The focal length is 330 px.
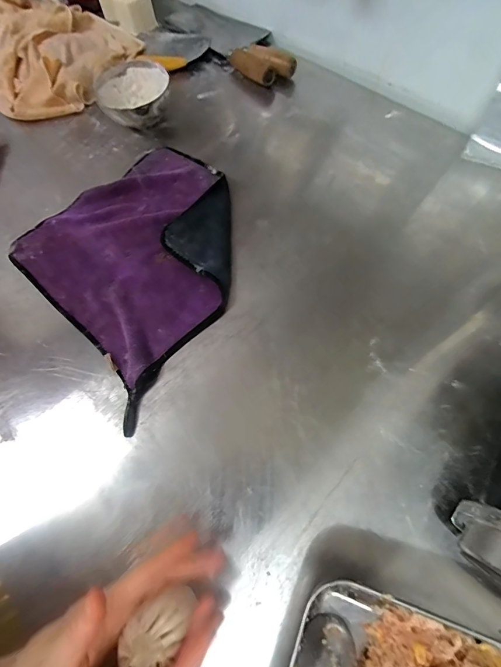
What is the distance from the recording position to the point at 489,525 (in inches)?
10.26

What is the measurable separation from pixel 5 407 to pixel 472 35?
75.2cm

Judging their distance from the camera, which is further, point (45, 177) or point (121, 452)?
point (45, 177)

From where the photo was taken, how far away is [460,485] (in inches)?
12.71

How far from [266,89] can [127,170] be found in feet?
0.93

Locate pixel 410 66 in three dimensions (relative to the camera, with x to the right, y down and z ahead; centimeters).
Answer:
(24.7, -41.3, 51.7)

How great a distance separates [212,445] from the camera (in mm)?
347

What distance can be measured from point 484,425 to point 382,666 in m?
0.23

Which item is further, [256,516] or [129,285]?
[129,285]

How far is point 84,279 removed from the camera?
43.6 cm

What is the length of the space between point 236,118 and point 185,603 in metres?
0.65

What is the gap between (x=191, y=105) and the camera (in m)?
0.56

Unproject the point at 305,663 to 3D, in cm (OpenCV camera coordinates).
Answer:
(4.2, 25.7, 26.0)

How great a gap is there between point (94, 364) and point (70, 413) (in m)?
0.06

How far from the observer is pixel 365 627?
0.928 feet

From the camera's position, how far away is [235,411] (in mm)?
362

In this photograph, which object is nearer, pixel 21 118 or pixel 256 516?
pixel 256 516

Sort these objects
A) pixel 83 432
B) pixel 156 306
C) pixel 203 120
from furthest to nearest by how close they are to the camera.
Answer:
pixel 203 120 → pixel 156 306 → pixel 83 432

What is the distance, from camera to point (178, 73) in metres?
0.58

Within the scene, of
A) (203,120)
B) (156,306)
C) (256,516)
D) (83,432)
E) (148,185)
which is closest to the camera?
(256,516)

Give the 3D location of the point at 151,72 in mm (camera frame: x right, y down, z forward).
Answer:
(-158, -418, 535)

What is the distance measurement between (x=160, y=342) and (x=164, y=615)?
25.2 cm

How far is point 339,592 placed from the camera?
291 millimetres
